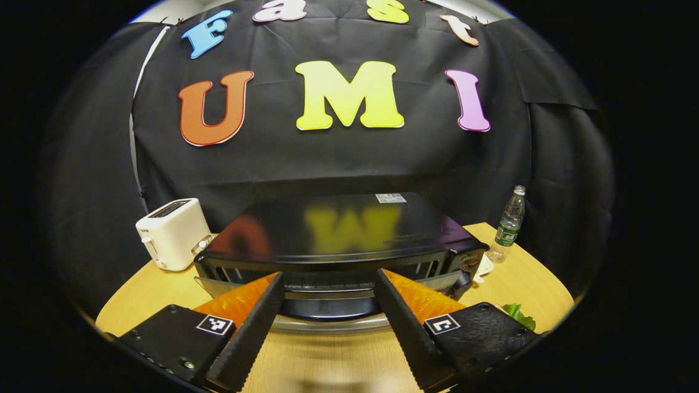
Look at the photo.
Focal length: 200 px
real distance point (278, 175) to the white toaster at (172, 233) - 37 cm
viewer distance to the white toaster at (172, 233) - 32 cm
depth to the black electric oven at (334, 233) - 22 cm
depth of point (399, 148) - 60 cm
which nearer point (279, 121) or point (250, 223) - Point (250, 223)
